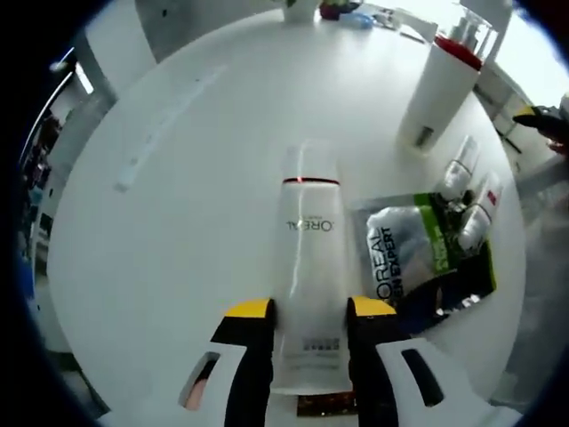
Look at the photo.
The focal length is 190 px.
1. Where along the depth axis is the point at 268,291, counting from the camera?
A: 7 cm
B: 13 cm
B
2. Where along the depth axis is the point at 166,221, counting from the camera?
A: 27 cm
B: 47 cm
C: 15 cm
C
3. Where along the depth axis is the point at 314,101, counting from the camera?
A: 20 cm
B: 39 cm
A
